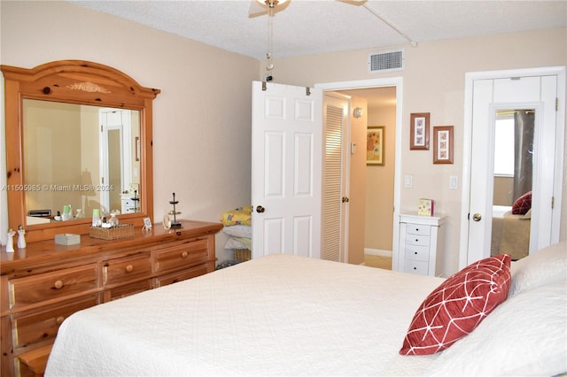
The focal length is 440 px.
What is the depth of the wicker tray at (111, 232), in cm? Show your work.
Opposite edges: (89, 234), (134, 230)
Actual size ≈ 30.1 cm
Size in pixels = √((134 - 89)² + (234 - 230)²) = 45 px
Distance = focal length × actual size / size in pixels = 440 × 30.1 / 45 = 294.3 cm
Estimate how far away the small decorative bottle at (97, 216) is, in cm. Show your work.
Opposite edges: (96, 208), (96, 226)
Actual size ≈ 12.6 cm
Size in pixels = 226 - 208 = 18 px
Distance = focal length × actual size / size in pixels = 440 × 12.6 / 18 = 308.0 cm
